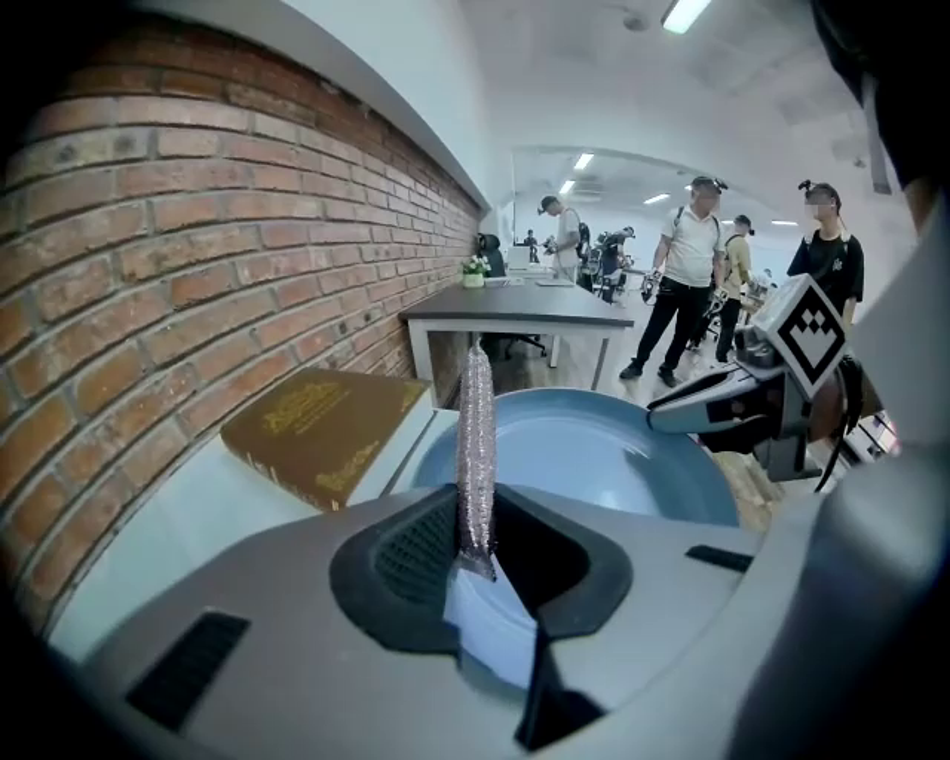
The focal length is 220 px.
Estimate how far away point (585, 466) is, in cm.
20.1
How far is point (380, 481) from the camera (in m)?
0.175
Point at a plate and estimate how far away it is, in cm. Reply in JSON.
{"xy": [624, 453], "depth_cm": 20.0}
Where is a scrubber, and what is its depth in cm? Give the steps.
Location: (475, 438)
Edges: (457, 459), (495, 459)
Size in the image = 495 - 457 = 38 px
Actual size ~ 1.9 cm
Distance from the camera = focal length * actual size / size in the image = 220 * 1.9 / 38 = 11.0 cm
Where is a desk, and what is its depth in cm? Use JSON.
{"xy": [520, 305], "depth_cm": 86.0}
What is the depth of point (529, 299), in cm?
96.6
